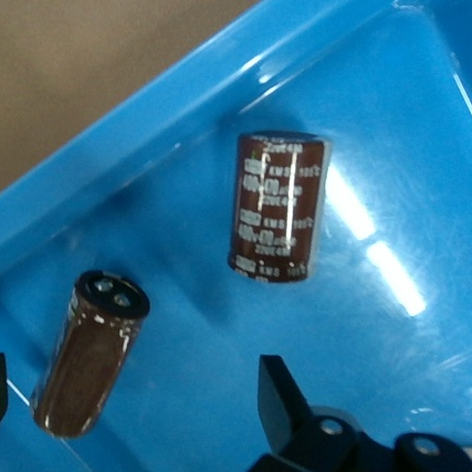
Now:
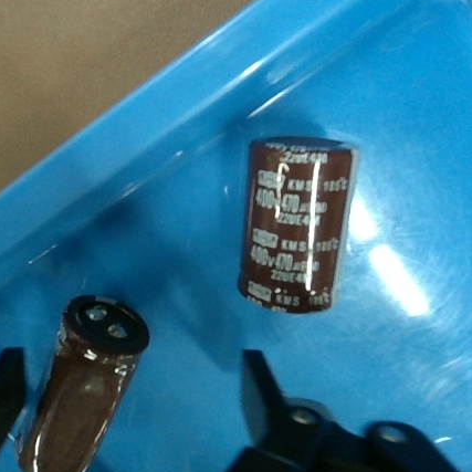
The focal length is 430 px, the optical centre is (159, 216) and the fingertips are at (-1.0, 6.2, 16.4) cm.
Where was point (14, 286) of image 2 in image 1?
[31, 262]
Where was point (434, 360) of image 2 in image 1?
[404, 332]
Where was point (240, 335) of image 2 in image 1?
[231, 302]
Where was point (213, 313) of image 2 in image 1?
[208, 282]
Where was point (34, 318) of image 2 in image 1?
[49, 289]
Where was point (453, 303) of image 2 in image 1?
[420, 280]
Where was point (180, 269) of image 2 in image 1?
[179, 244]
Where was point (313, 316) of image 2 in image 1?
[292, 287]
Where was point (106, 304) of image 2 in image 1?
[112, 278]
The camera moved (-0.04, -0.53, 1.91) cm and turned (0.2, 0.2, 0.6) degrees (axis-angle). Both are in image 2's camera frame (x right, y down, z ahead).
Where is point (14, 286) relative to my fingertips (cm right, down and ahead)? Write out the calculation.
Same point in image 1: (31, 262)
Lens distortion: small
Corrected for the turn = (31, 262) rotated by (-0.2, -0.2, -0.6) degrees = (30, 265)
Disparity in y = 265 - 286 = -21 px
Pixels from centre = 265 - 216 = 49 px
Depth = (focal length * move down - pixels from centre * move ahead) / disparity = (430 * (-0.53) - 49 * 1.91) / (-21) = (-227.9 - 93.59) / (-21) = -321.49 / (-21) = 15.3 cm
Right of the camera = (x - centre x) * depth / focal length = (14 - 159) * 15.3 / 430 = -5.2 cm
Down from the camera = (y - centre y) * depth / focal length = (286 - 216) * 15.3 / 430 = 2.5 cm
From the fingertips = (right, down, depth) - fingertips = (-5.2, 2.5, 15.3) - (-1.0, 6.2, 16.4) = (-4.2, -3.7, -1.1) cm
Is that point where the fingertips would close? no
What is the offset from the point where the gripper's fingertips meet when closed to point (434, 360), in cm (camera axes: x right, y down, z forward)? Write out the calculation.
Same point in image 1: (404, 332)
Lens distortion: small
Corrected for the turn = (404, 332) rotated by (-0.2, -0.2, -0.6) degrees = (403, 331)
Disparity in x = 403 - 434 = -31 px
Pixels from centre = 403 - 159 = 244 px
Depth = (focal length * move right - pixels from centre * move ahead) / disparity = (430 * (-0.04) - 244 * 1.91) / (-31) = (-17.2 - 466.04) / (-31) = -483.24 / (-31) = 15.6 cm
Right of the camera = (x - centre x) * depth / focal length = (434 - 159) * 15.6 / 430 = 10.0 cm
Down from the camera = (y - centre y) * depth / focal length = (360 - 216) * 15.6 / 430 = 5.2 cm
From the fingertips = (right, down, depth) - fingertips = (10.0, 5.2, 15.6) - (-1.0, 6.2, 16.4) = (11.0, -1.0, -0.8) cm
Is that point where the fingertips would close? no
